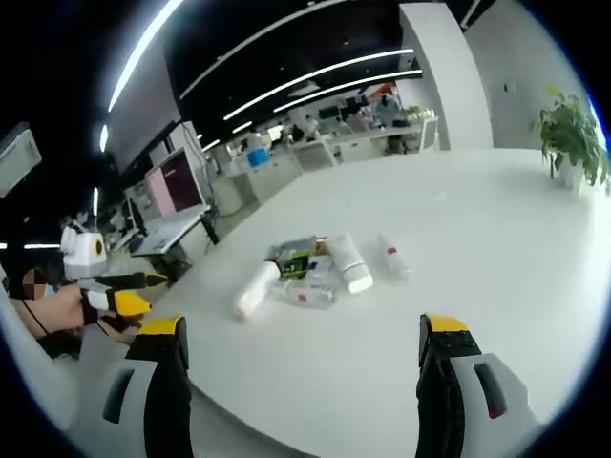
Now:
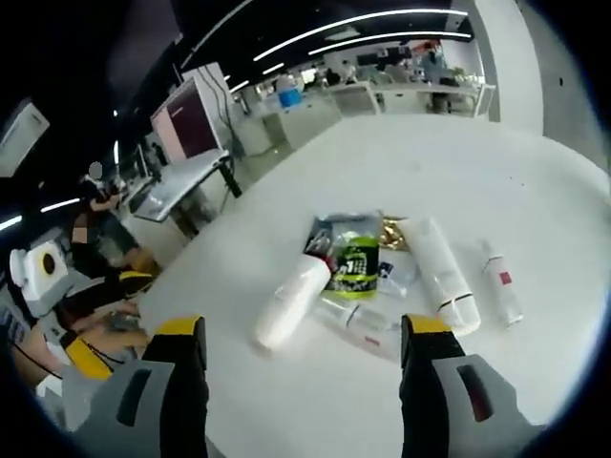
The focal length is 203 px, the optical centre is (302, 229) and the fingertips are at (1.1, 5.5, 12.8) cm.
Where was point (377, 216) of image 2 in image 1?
[312, 238]
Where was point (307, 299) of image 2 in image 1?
[265, 283]
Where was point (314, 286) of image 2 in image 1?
[268, 276]
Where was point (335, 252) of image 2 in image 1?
[282, 261]
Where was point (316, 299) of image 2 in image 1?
[272, 285]
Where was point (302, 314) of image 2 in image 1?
[263, 294]
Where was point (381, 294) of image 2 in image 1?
[310, 277]
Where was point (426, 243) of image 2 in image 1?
[338, 246]
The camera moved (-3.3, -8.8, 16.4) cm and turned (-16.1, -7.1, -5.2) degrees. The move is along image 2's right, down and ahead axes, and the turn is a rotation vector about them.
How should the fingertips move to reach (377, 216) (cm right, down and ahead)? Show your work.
Same point in image 1: (312, 238)
Lens distortion: too large to triangulate
Estimated depth ≈ 31.3 cm
Right of the camera ≈ 12.3 cm
Down from the camera ≈ -2.2 cm
From the fingertips = (right, down, depth) - fingertips = (12.3, -2.2, 31.3) - (1.1, 5.5, 12.8) = (11.2, -7.7, 18.5) cm
Between the fingers? no
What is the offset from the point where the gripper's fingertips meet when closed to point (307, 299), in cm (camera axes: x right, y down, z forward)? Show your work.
Same point in image 1: (265, 283)
Lens distortion: small
With the camera's turn undone = (265, 283) rotated by (16.1, 7.1, 5.2) degrees = (289, 222)
Shift in y = 222 - 299 = -77 px
Pixels from centre = 222 - 229 = -7 px
Depth = (focal length · move down - pixels from centre · move ahead) / shift = (203 · (-8.8) - (-7) · 16.4) / (-77) = (-1786.4 - (-114.8)) / (-77) = -1671.6 / (-77) = 21.7 cm
Right of the camera ≈ 0.6 cm
Down from the camera ≈ 7.8 cm
From the fingertips = (right, down, depth) - fingertips = (0.6, 7.8, 21.7) - (1.1, 5.5, 12.8) = (-0.5, 2.3, 8.9) cm
Between the fingers? no
